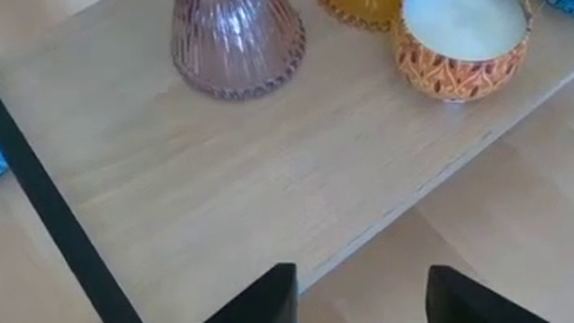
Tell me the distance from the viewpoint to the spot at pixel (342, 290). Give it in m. 0.357
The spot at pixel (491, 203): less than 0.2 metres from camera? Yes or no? No.
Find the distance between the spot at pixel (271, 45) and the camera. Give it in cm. 25.2
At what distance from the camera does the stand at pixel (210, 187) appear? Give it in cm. 23.9
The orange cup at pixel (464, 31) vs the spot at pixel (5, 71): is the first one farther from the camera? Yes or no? No.
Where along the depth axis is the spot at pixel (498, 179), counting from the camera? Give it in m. 0.386
